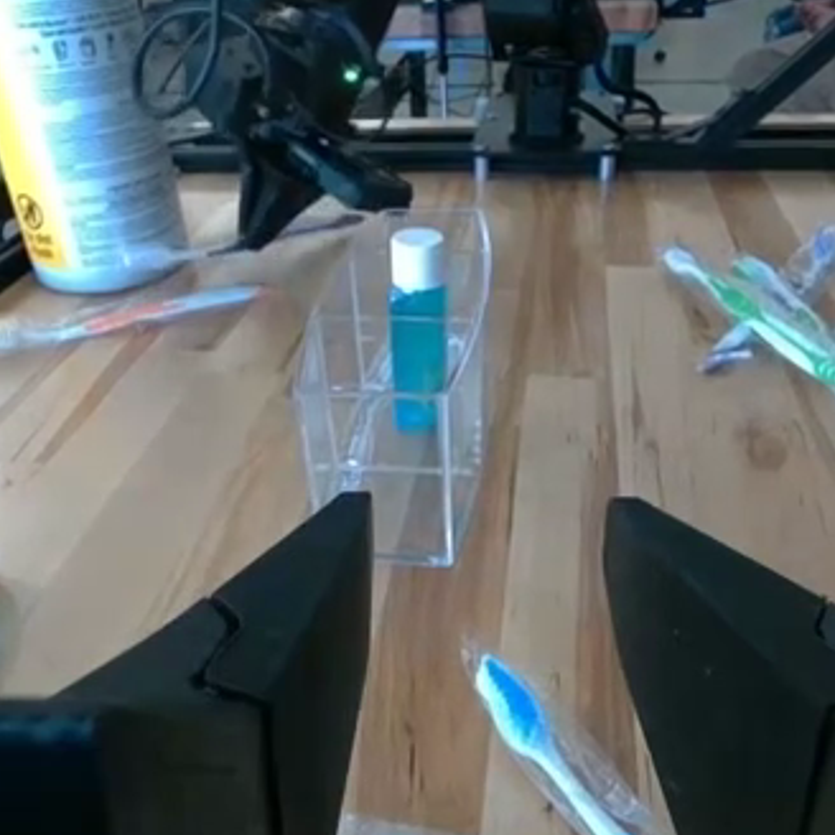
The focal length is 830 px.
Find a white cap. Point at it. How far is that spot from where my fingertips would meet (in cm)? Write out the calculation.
Where the fingertips would meet: pixel (490, 546), depth ≈ 11.0 cm
White cap: pixel (416, 243), depth ≈ 35.9 cm
Forward = object depth − fingertip depth = 35.9 − 11.0 = 24.9 cm
Right of the fingertips ≈ -0.9 cm
Down from the fingertips ≈ -8.8 cm
Straight-line distance = √(forward² + right² + down²) = √(24.9² + (-0.9)² + (-8.8)²) = 26.4 cm
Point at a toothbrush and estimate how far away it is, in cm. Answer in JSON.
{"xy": [512, 703], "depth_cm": 24.7}
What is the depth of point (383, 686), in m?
0.274
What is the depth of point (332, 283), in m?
0.533
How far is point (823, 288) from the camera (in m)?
0.475
